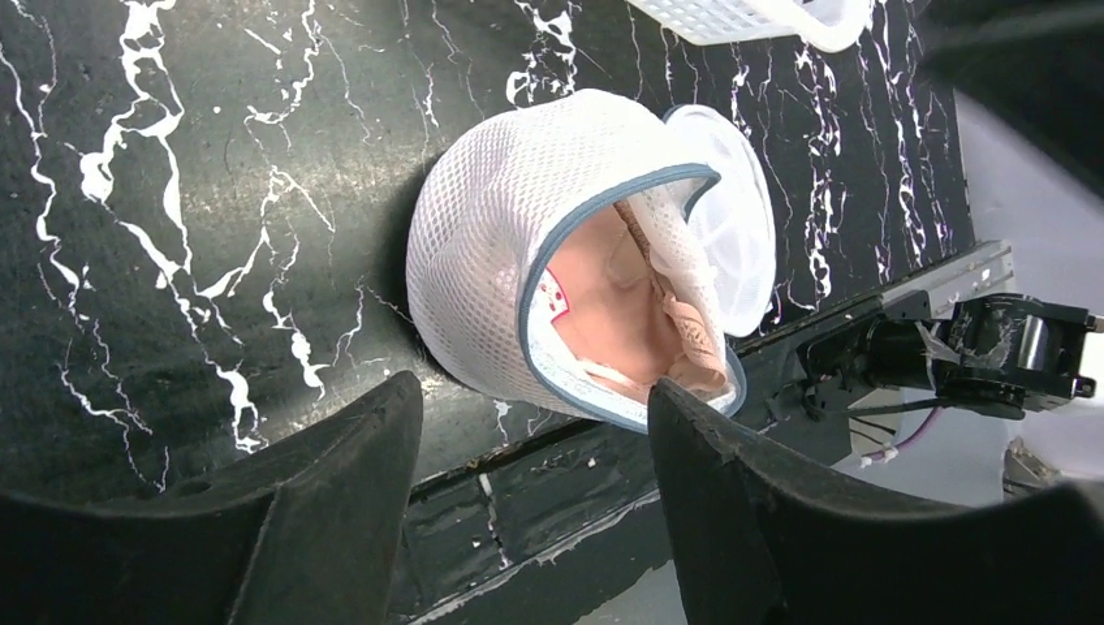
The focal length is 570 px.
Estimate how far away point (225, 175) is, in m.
0.262
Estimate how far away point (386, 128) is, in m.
0.298
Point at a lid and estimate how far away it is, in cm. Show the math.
Pixel: (729, 220)
Edges: (706, 107), (755, 329)
Size in pixels = sqrt((755 - 706)^2 + (329 - 107)^2) = 227 px
Physical size ≈ 16.0 cm
Depth = focal length * physical size / size in pixels = 570 * 16.0 / 227 = 40.2 cm
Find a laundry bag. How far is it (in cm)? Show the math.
Pixel: (561, 285)
Edges: (408, 288), (704, 248)
Size in pixels = sqrt((704 - 408)^2 + (288 - 248)^2) = 299 px
Physical size ≈ 15.2 cm
Depth = focal length * physical size / size in pixels = 570 * 15.2 / 299 = 29.0 cm
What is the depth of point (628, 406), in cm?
22.8
